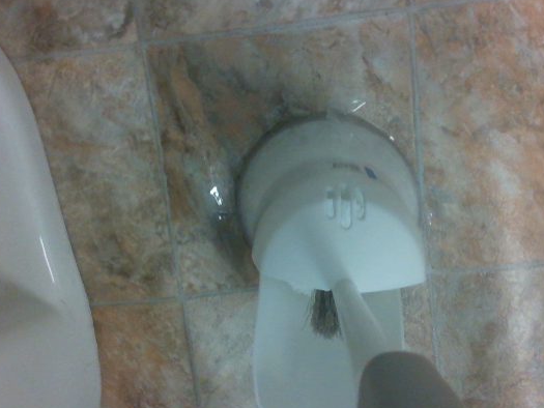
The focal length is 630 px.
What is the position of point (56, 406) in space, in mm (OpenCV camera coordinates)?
(-162, 152, 476)

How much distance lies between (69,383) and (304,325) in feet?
0.707

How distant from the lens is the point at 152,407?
1.757 ft

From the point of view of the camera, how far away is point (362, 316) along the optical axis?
247mm

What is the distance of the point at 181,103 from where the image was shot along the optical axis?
0.475m

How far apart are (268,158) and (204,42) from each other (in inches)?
3.97

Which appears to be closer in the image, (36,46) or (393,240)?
(393,240)

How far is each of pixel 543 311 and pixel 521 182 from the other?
105mm

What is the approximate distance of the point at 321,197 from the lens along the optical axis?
325mm

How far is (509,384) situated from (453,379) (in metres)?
0.044

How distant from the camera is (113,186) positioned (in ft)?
1.620

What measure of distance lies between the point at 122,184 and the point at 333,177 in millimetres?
212

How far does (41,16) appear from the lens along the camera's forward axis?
1.525 feet

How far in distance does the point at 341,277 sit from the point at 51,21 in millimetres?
307

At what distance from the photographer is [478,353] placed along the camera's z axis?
19.97 inches

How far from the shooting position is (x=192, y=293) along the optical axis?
0.510m

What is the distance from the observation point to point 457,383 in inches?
20.27

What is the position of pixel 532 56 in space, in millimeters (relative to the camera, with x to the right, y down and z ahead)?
(186, -106, 454)

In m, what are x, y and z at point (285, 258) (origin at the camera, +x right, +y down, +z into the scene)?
(0.007, 0.027, 0.315)

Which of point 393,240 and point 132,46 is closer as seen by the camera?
point 393,240
